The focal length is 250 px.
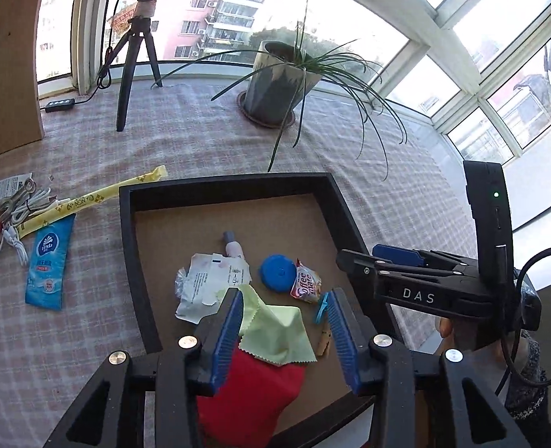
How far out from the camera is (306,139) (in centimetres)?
50.0

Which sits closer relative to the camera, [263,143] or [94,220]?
[94,220]

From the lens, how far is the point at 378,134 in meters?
0.670

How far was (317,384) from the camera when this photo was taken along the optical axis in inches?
10.81

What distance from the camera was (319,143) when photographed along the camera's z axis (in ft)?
1.690

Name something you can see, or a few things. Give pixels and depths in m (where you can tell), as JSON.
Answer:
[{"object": "red pouch", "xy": [249, 402], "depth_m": 0.197}, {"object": "light green cloth", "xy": [275, 328], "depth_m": 0.233}, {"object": "blue tissue pack", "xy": [48, 262]}, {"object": "long yellow strip", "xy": [93, 197], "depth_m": 0.244}]

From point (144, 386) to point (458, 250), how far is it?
826 mm

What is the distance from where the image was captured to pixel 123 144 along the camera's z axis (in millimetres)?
320

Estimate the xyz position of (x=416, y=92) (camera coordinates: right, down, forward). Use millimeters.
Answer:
(629, -601, 861)

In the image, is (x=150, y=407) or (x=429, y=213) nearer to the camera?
(x=150, y=407)

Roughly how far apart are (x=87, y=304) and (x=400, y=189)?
685 mm

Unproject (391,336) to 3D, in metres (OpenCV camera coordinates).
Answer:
(0.173, 0.168, 0.312)

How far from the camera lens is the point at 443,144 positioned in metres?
1.082

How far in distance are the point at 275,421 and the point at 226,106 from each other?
1.712 feet

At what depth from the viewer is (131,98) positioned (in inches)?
14.37

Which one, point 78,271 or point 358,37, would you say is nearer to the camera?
point 78,271

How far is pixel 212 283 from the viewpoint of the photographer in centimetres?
25.7

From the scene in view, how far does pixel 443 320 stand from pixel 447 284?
62mm
